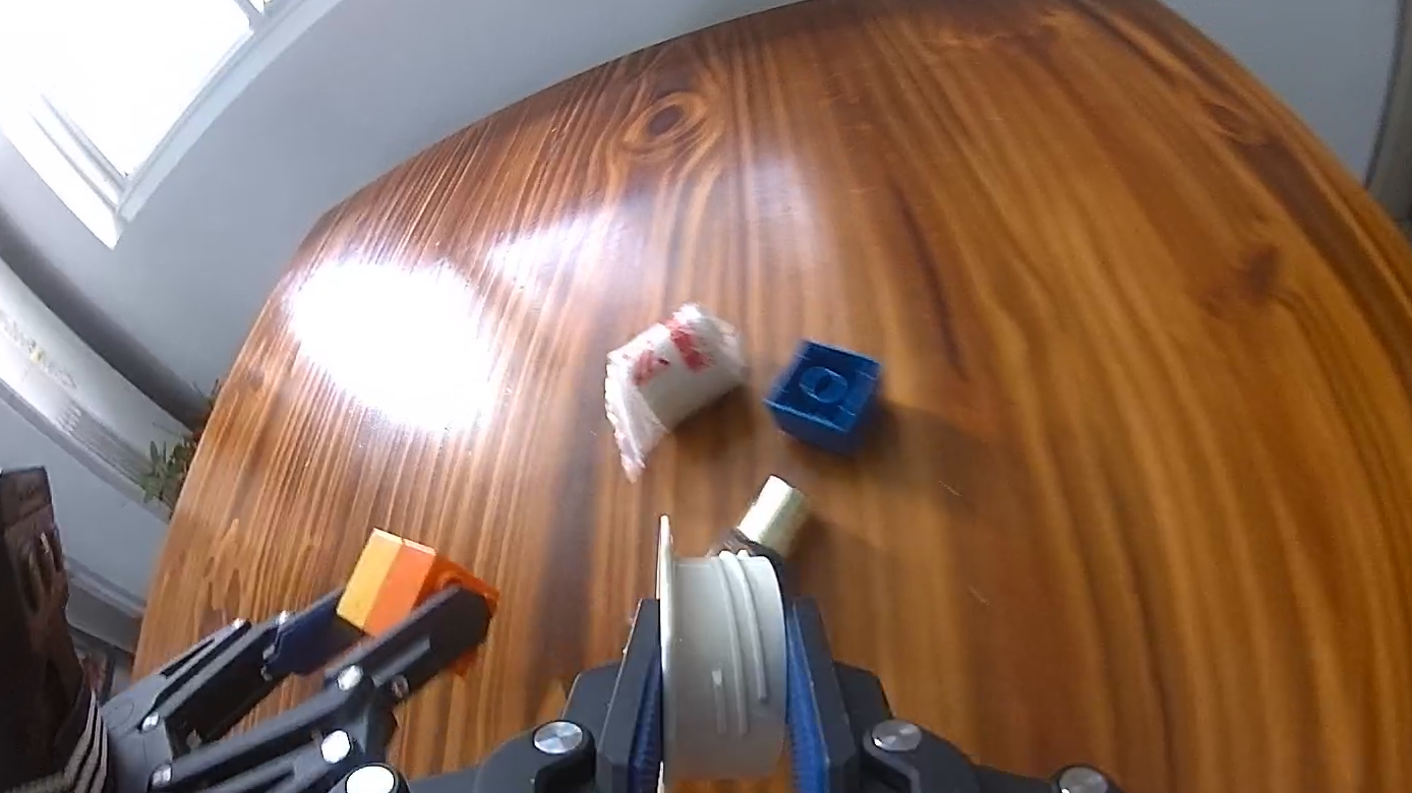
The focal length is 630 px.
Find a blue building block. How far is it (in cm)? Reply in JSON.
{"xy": [823, 400], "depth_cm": 22.0}
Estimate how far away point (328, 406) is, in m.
0.396
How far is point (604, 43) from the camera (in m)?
0.562
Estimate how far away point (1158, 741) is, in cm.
14.3
